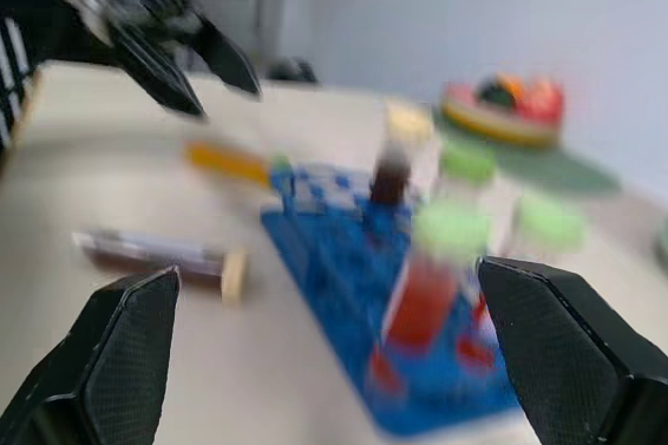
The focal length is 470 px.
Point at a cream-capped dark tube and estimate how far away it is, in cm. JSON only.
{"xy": [125, 252], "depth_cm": 29.9}
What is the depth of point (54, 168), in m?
0.425
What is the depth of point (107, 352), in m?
0.068
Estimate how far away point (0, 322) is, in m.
0.265
